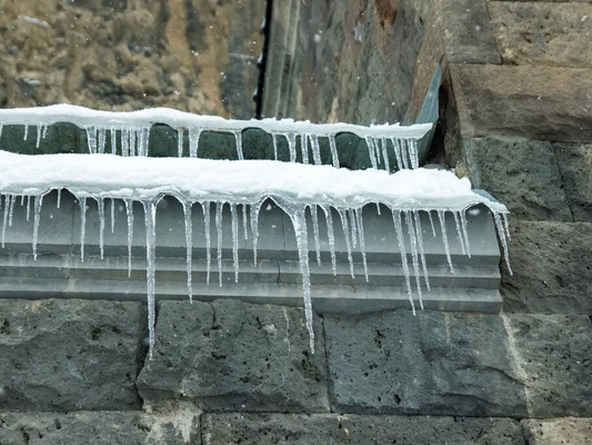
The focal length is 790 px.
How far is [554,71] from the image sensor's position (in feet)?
10.5

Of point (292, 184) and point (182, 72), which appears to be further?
point (182, 72)

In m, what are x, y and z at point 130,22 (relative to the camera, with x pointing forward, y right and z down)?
(6.17, -1.28, -1.54)

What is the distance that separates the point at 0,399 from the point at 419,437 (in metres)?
1.21

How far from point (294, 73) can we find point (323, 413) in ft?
13.3

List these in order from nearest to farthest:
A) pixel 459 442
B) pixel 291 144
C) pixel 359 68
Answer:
pixel 459 442 → pixel 291 144 → pixel 359 68

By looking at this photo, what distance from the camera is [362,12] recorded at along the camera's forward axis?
15.0 feet

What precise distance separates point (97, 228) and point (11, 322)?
37cm

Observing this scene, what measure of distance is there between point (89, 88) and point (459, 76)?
3923mm

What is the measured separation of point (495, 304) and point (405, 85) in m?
1.50

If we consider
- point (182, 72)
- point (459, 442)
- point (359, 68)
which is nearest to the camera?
point (459, 442)

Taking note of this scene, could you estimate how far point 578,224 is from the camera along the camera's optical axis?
9.14 ft

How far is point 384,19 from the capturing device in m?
4.14

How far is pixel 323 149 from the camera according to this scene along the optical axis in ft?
10.1

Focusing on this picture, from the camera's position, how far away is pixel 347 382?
242 centimetres

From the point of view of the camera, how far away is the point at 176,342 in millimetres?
2397

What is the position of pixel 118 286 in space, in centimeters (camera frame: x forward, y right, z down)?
(248, -55, 20)

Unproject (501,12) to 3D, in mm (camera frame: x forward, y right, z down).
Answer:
(3349, 867, -884)

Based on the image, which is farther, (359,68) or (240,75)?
(240,75)

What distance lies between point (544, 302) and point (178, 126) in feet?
4.68

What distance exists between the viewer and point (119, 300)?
2.47m

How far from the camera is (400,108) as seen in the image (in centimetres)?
380

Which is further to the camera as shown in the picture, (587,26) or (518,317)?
(587,26)
